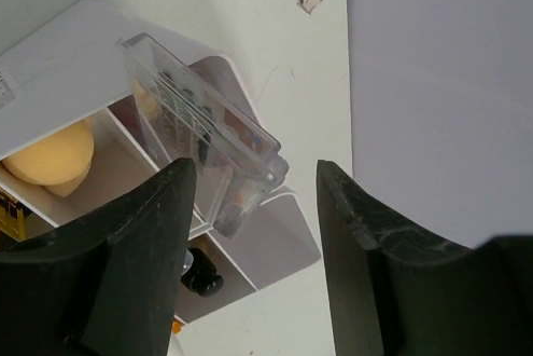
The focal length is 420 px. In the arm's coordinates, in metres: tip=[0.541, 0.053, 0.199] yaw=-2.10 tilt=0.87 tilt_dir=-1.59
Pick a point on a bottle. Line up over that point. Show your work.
Bottle: at (202, 278)
Where the gripper would land: (59, 52)
Error right in the picture ≈ 0.022 m
Error up in the picture ≈ -0.139 m
Picture right, in the arm's axes = (cos(yaw), sin(yaw)) = (cos(-2.10), sin(-2.10)) = (-0.505, -0.863)
Picture up, in the arm's axes = (-sin(yaw), cos(yaw)) = (0.863, -0.505)
Move = error right × picture right + error up × picture up = 0.022 × (-0.505, -0.863) + (-0.139) × (0.863, -0.505) = (-0.131, 0.051) m
Goal = tip + move = (0.541, 0.053) + (-0.131, 0.051) = (0.410, 0.104) m
Distance to move = √((-0.131)² + 0.051²) = 0.141 m
Lined up to begin with (within 0.02 m)? 0.141 ≥ 0.02, so no
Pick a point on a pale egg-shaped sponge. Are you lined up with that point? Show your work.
Pale egg-shaped sponge: at (54, 160)
Where the gripper would land: (59, 52)
Error right in the picture ≈ -0.039 m
Error up in the picture ≈ -0.025 m
Picture right, in the arm's axes = (cos(yaw), sin(yaw)) = (cos(-2.10), sin(-2.10)) = (-0.505, -0.863)
Picture up, in the arm's axes = (-sin(yaw), cos(yaw)) = (0.863, -0.505)
Move = error right × picture right + error up × picture up = -0.039 × (-0.505, -0.863) + (-0.025) × (0.863, -0.505) = (-0.002, 0.046) m
Goal = tip + move = (0.541, 0.053) + (-0.002, 0.046) = (0.539, 0.099) m
Distance to move = √((-0.002)² + 0.046²) = 0.046 m
Lined up (within 0.02 m)? 0.046 ≥ 0.02, so no
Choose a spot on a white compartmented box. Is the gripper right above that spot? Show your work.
White compartmented box: at (64, 76)
Where the gripper would land: (59, 52)
Error right in the picture ≈ -0.023 m
Error up in the picture ≈ 0.012 m, ignoring height (the point only appears below the landing spot because of the viewpoint)
Picture right, in the arm's axes = (cos(yaw), sin(yaw)) = (cos(-2.10), sin(-2.10)) = (-0.505, -0.863)
Picture up, in the arm's axes = (-sin(yaw), cos(yaw)) = (0.863, -0.505)
Move = error right × picture right + error up × picture up = -0.023 × (-0.505, -0.863) + 0.012 × (0.863, -0.505) = (0.022, 0.014) m
Goal = tip + move = (0.541, 0.053) + (0.022, 0.014) = (0.563, 0.067) m
Distance to move = √(0.022² + 0.014²) = 0.026 m
Lined up (within 0.02 m)? 0.026 ≥ 0.02, so no
